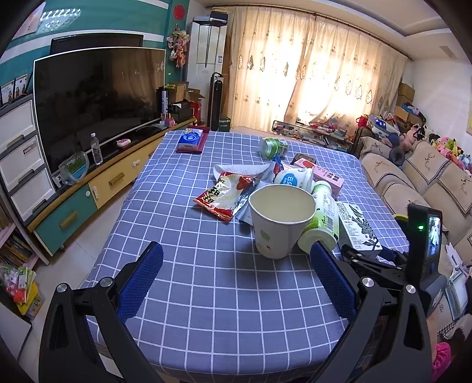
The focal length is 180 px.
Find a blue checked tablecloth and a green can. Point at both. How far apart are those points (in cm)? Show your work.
Blue checked tablecloth: pixel (206, 295), depth ≈ 18.9 cm
Green can: pixel (273, 147), depth ≈ 47.1 cm
Offset in the image plane ≈ 27.9 cm
Depth offset = 47.1 - 18.9 = 28.2 cm
Total distance = √(offset in the image plane² + depth offset²) = √(27.9² + 28.2²) = 39.7 cm
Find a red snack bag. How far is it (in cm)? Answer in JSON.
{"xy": [224, 194], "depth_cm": 31.7}
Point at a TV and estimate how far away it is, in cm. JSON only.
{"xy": [94, 103], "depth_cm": 98.6}
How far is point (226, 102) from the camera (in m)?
2.643
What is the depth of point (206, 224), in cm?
27.6
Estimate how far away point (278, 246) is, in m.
0.213
